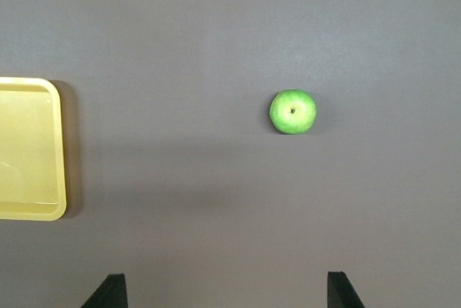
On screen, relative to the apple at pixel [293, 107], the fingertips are lower.
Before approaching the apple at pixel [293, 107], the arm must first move 0.086 m right and 0.091 m up.
